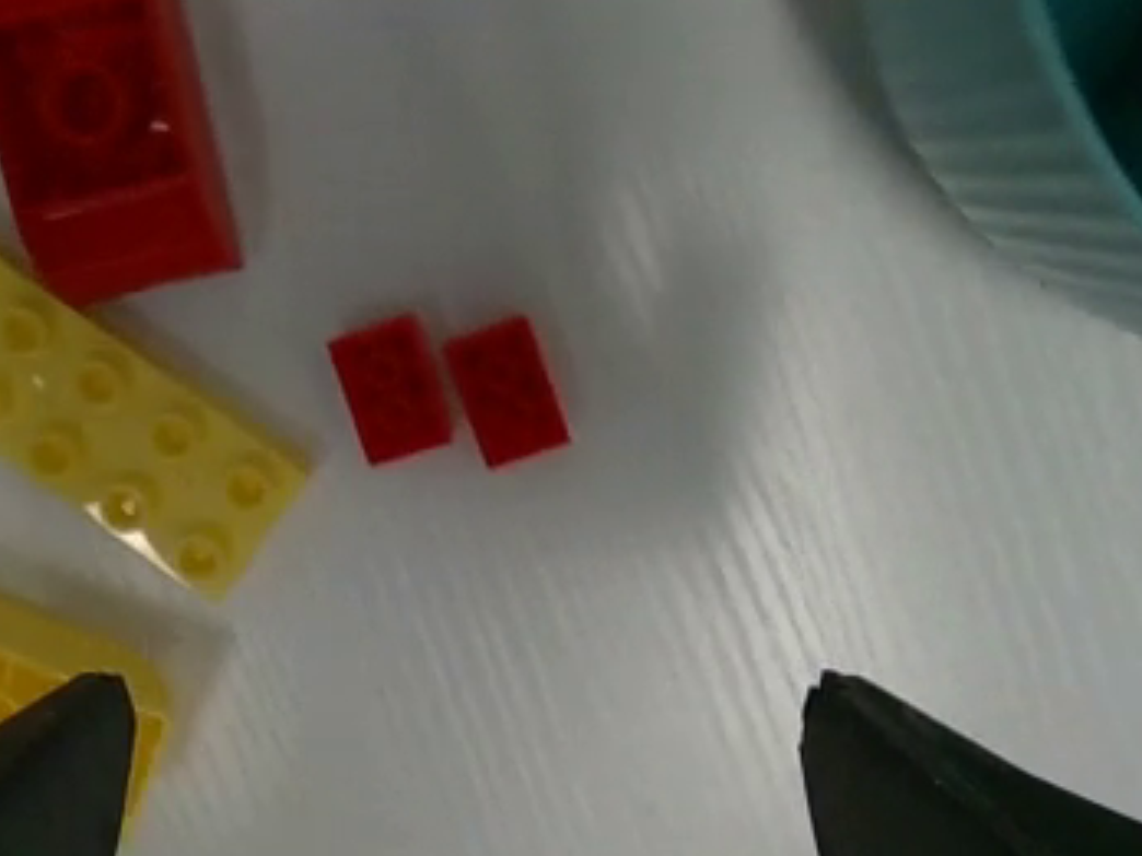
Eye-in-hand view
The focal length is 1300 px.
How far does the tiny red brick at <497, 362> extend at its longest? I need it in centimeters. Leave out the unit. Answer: 2.4
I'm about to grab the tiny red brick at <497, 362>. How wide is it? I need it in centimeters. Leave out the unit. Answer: 1.6
